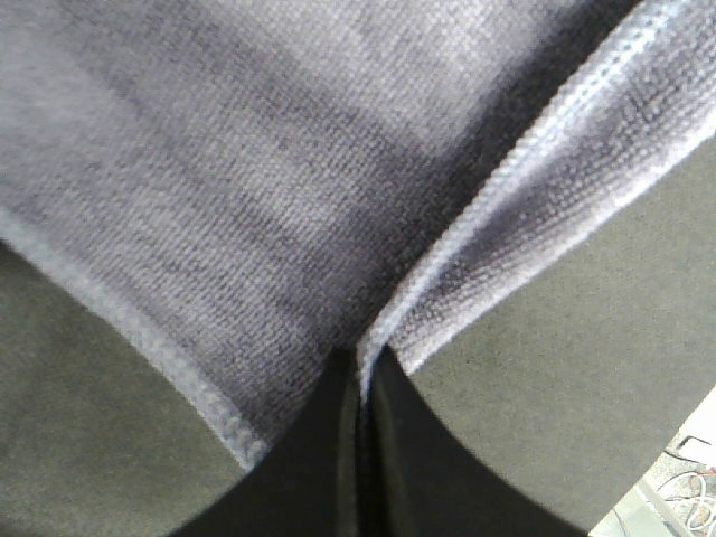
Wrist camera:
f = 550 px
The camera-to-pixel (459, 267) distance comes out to 0.13 m.
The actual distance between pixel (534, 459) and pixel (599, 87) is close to 0.16 m.
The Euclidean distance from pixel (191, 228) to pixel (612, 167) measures 0.10 m.
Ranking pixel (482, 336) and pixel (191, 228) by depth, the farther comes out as pixel (482, 336).
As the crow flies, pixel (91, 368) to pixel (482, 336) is 0.12 m.
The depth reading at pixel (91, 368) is 0.16 m.
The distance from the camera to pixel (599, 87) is 0.13 m.
